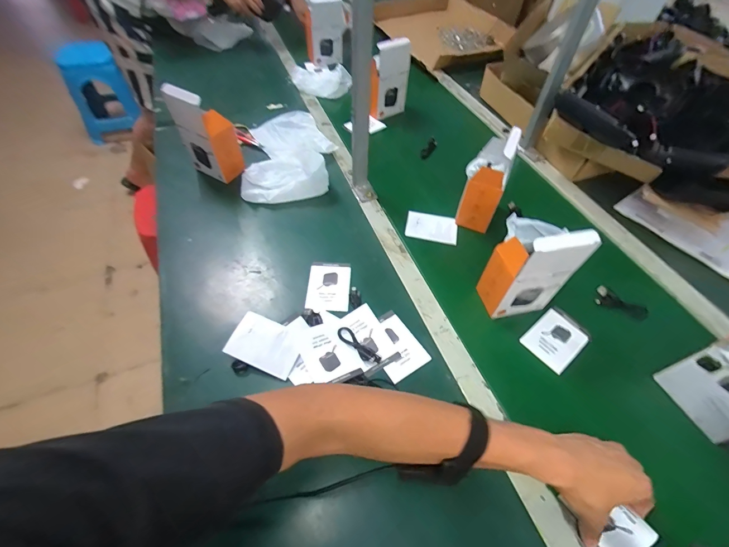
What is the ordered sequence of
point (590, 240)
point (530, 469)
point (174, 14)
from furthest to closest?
1. point (174, 14)
2. point (590, 240)
3. point (530, 469)

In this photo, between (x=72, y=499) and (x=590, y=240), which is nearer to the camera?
(x=72, y=499)

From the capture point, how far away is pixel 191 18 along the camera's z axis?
95.7 centimetres

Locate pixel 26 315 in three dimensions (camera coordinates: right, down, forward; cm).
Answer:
(-136.2, 17.0, 136.1)

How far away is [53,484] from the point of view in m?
0.165

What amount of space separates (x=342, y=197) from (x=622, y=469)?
606 mm

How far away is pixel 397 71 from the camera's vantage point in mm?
840

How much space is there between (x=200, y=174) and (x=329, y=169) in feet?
0.893

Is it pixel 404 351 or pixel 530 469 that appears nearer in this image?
pixel 530 469

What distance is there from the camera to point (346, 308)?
549 millimetres

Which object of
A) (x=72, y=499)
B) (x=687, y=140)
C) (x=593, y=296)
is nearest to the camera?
(x=72, y=499)

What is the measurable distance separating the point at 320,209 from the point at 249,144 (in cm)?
25.7

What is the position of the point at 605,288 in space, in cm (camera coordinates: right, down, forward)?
(41.5, 2.5, 58.1)

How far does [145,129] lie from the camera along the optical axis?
136.8cm

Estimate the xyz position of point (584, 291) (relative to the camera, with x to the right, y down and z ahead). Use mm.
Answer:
(386, 31, 592)

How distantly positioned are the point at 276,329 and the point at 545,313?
0.439 m

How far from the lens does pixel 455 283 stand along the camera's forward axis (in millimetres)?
701

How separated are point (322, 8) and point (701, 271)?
106.0 cm

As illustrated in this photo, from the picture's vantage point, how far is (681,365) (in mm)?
459

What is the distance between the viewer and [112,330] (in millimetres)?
1439

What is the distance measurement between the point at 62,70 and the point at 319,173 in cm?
158.1

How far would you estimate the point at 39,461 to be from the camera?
17.2 centimetres

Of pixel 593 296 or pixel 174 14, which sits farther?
pixel 174 14
